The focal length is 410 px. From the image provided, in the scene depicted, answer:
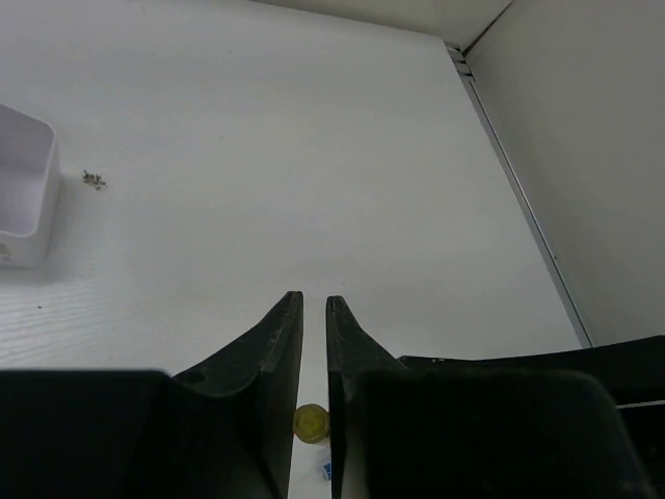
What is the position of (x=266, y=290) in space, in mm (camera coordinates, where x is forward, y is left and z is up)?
(413, 63, -35)

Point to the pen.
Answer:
(310, 423)

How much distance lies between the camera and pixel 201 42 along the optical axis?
48.0 centimetres

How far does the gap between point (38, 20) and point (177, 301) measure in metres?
0.31

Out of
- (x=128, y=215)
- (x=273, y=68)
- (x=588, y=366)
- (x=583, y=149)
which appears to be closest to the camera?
(x=588, y=366)

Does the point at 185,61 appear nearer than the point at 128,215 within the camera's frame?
No

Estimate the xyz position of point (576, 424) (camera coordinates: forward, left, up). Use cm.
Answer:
(3.1, -1.9, -1.3)

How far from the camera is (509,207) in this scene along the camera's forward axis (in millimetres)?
667

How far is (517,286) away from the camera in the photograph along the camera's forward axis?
60.7 centimetres

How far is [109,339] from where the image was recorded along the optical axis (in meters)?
0.33

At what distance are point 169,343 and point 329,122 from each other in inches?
13.51

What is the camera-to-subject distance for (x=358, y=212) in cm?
50.7

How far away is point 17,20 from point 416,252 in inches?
19.24

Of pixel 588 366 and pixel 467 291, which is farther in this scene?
pixel 467 291

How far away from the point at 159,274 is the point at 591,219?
27.86 inches

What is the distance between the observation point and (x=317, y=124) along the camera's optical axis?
525 mm

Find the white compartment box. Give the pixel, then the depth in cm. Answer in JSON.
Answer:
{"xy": [21, 198], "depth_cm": 33.4}

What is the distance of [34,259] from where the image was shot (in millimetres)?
306

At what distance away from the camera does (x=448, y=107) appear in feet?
2.24
